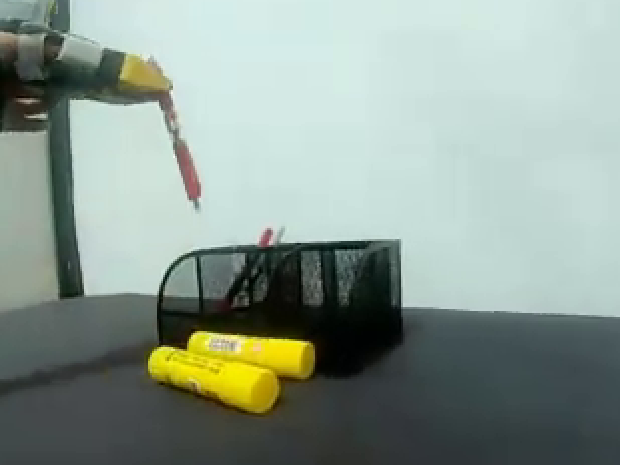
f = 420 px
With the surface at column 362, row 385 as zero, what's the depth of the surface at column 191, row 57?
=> about 47.7 cm
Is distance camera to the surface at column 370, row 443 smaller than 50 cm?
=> yes
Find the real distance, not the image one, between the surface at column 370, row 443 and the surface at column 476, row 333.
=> about 27.2 cm
